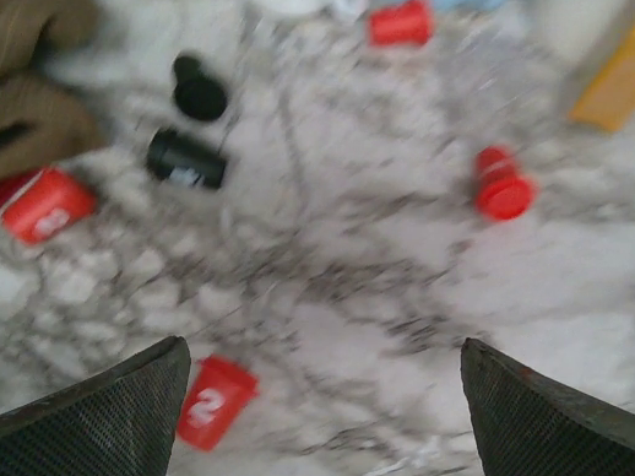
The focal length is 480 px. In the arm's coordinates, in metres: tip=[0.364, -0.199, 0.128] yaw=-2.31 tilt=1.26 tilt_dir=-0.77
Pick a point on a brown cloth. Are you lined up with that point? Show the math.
Brown cloth: pixel (5, 122)
Going straight down, the gripper lands at: (292, 406)
Offset right in the image ≈ -0.164 m
Offset up in the image ≈ 0.144 m
Image right, in the arm's axes = (cos(yaw), sin(yaw)) = (cos(-2.31), sin(-2.31)) = (-0.674, -0.739)
Image up, in the arm's axes = (-sin(yaw), cos(yaw)) = (0.739, -0.674)
Move = offset right × image right + offset up × image up = -0.164 × (-0.674, -0.739) + 0.144 × (0.739, -0.674) = (0.217, 0.024) m
Goal = tip + move = (0.364, -0.199) + (0.217, 0.024) = (0.581, -0.175) m
Length of the move = √(0.217² + 0.024²) = 0.218 m
Lined up (within 0.02 m)? 0.218 ≥ 0.02, so no
